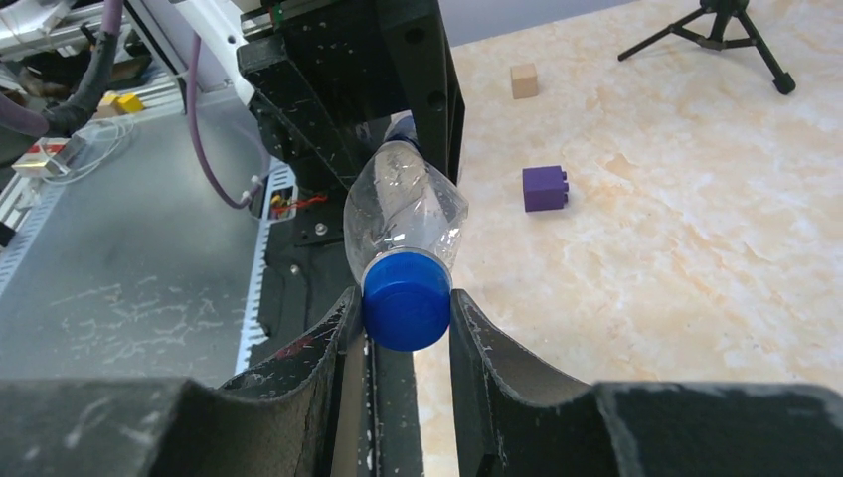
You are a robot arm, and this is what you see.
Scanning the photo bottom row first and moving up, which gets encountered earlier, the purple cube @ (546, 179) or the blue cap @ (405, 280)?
the blue cap

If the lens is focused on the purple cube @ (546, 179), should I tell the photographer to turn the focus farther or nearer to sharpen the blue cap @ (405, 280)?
nearer

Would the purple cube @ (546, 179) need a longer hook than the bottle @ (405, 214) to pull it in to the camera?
yes

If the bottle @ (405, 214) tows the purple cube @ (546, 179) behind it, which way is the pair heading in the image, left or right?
left

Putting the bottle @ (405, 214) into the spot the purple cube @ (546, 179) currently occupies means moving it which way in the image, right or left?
right

